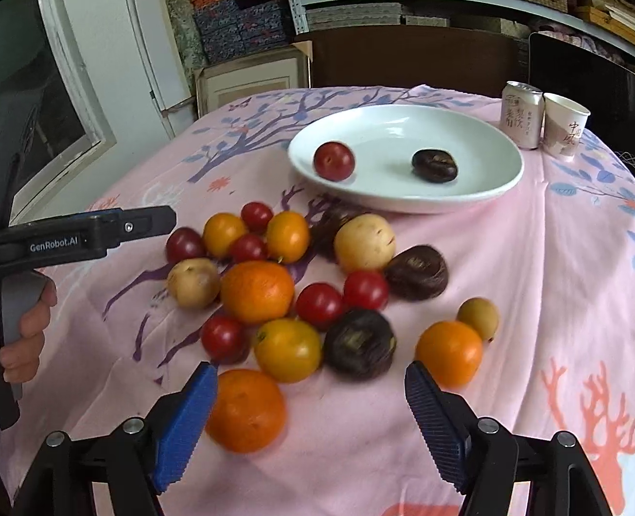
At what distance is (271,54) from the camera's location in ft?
3.568

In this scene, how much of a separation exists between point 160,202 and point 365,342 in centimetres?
33.6

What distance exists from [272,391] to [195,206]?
0.260 m

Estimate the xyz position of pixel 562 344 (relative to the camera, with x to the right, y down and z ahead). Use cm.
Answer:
(16.0, 5.1, 14.0)

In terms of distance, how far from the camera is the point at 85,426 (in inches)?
5.84

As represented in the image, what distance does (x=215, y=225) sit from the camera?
236mm

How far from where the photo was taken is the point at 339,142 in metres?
0.276

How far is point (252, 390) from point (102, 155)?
139.8cm

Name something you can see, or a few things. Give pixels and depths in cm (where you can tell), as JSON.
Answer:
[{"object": "red plum", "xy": [334, 160], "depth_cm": 27.1}, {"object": "dark brown fruit", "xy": [433, 165], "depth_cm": 26.7}, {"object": "paper cup", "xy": [565, 125]}, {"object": "white plate", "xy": [496, 180]}, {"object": "orange", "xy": [246, 409], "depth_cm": 12.4}]

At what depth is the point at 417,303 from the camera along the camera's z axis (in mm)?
189

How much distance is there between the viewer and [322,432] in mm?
139

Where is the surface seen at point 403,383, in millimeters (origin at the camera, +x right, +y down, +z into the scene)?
(49, 69, 152)

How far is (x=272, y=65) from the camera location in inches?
43.60

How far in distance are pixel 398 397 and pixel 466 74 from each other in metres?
1.165

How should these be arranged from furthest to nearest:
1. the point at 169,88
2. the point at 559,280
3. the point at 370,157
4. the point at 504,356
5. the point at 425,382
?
the point at 169,88, the point at 370,157, the point at 559,280, the point at 504,356, the point at 425,382

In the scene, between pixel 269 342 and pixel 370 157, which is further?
pixel 370 157

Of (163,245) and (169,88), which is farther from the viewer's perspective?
(169,88)

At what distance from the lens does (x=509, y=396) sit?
0.425ft
